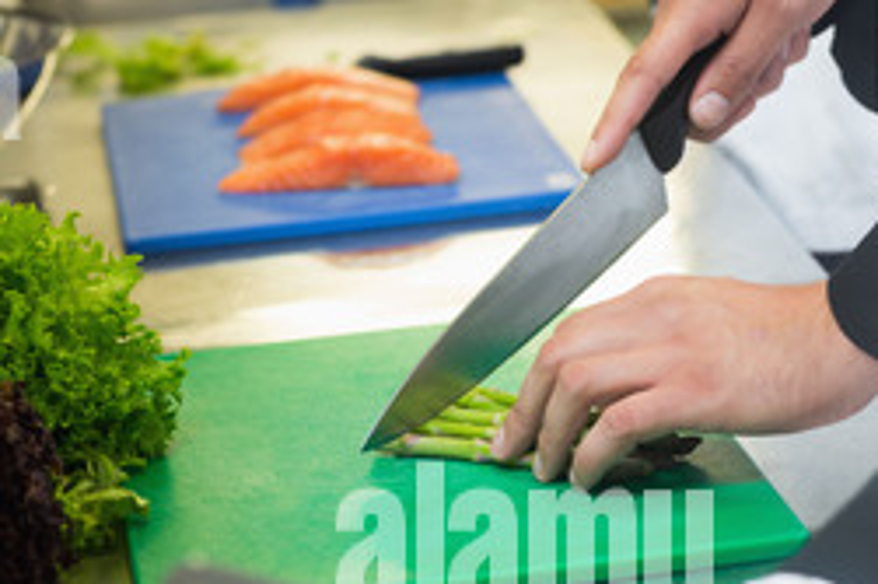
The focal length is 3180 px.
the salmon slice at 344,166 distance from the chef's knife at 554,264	0.42 m
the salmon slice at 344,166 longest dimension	0.16 m
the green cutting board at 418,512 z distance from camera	1.70 m
